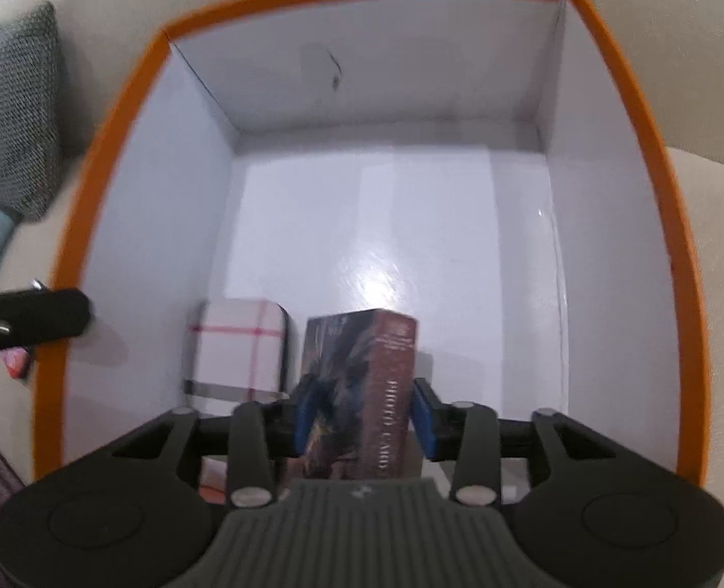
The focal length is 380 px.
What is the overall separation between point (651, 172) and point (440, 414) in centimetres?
10.3

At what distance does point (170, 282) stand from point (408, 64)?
0.174m

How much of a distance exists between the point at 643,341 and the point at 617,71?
0.100 meters

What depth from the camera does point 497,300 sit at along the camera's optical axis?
19.0 centimetres

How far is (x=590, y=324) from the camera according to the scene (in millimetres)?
153

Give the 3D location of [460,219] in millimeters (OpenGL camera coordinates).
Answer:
(55, 42, -208)

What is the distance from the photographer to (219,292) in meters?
0.222

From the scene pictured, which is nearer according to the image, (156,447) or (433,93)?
(156,447)

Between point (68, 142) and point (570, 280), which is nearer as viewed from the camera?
point (570, 280)

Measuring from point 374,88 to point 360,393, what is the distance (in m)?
0.176

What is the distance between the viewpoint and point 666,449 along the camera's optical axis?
8.2 centimetres

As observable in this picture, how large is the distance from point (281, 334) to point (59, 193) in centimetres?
38.1

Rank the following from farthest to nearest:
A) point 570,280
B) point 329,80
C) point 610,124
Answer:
point 329,80
point 570,280
point 610,124

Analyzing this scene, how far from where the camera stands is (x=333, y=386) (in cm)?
13.1

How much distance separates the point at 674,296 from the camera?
0.087 metres

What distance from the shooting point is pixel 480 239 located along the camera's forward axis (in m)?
0.202

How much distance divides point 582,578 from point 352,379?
0.321 feet

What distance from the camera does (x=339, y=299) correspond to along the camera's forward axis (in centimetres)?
20.6

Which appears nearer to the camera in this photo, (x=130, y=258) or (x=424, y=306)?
(x=130, y=258)

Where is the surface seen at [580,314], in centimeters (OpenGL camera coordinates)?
(10.4, -1.0, -16.5)

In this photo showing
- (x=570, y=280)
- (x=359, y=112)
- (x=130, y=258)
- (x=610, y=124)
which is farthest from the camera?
(x=359, y=112)

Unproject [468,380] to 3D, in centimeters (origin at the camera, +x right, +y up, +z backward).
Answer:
(5.2, -4.2, -18.1)

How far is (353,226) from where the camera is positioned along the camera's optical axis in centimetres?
21.9
